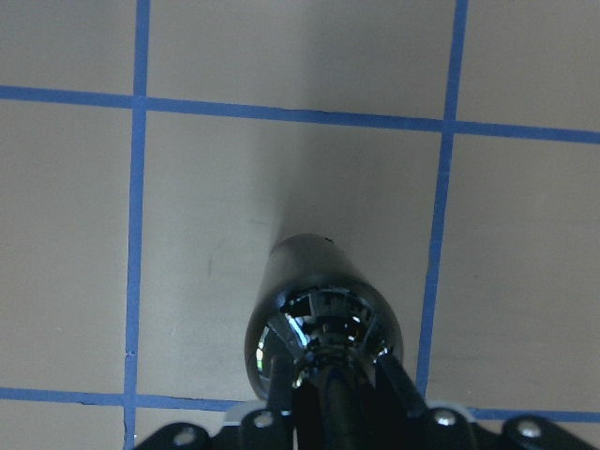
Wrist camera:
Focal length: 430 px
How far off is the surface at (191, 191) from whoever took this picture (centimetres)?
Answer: 34.1
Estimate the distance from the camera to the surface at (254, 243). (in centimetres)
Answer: 34.8
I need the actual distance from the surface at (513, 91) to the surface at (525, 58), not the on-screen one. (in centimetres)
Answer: 2.7
